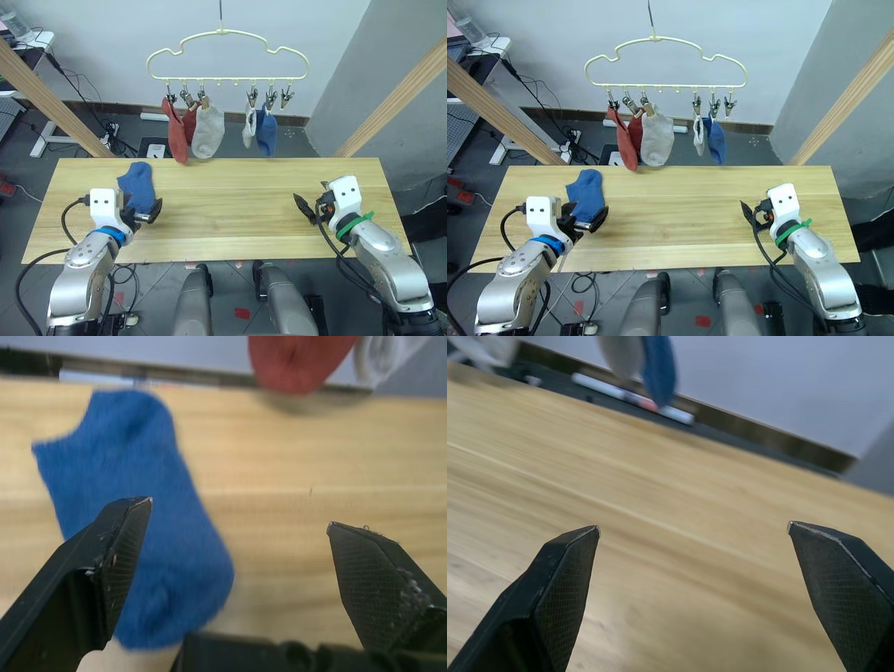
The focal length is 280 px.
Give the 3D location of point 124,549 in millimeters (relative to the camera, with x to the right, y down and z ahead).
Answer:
(-26, 11, 74)

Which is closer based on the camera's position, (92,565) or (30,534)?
(92,565)

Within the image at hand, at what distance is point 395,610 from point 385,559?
0.49 inches

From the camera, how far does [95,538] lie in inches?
2.69

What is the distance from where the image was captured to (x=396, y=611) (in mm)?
68

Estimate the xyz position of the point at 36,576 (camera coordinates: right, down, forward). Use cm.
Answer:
(-4.1, 1.5, 6.2)

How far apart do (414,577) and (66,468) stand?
0.190 meters

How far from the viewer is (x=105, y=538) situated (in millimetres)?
68

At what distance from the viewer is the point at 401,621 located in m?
0.066

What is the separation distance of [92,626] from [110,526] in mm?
24

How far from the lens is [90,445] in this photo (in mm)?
187

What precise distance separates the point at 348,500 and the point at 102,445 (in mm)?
198

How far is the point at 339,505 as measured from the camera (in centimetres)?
23.2

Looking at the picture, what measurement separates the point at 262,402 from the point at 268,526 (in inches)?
5.73

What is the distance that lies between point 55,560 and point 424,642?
3.40 inches

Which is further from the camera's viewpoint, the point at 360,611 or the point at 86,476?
the point at 86,476

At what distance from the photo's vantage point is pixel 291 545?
19.9cm

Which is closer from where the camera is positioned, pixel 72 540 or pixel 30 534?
pixel 72 540

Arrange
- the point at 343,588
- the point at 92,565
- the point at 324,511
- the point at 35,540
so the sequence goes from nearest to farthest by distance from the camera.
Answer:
the point at 92,565 < the point at 343,588 < the point at 35,540 < the point at 324,511

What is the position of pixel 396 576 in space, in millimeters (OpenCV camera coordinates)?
(43, 17, 68)

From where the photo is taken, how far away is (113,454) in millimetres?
187

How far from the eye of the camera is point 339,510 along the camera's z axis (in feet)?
0.751

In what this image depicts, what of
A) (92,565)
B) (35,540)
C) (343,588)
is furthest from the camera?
(35,540)
